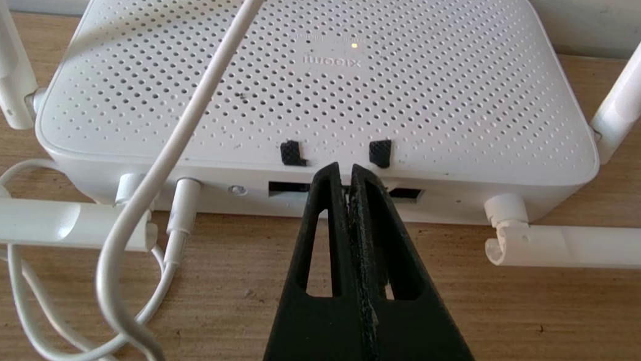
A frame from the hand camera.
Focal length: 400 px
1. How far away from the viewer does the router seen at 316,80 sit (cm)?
15.3cm.
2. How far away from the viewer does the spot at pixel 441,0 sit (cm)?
18.6cm.
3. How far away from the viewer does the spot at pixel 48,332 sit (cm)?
12.9cm.
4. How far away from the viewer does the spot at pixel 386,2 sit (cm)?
18.2cm.
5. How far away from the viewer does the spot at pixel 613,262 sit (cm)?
14.0cm.
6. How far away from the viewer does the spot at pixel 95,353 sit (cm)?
12.2cm.
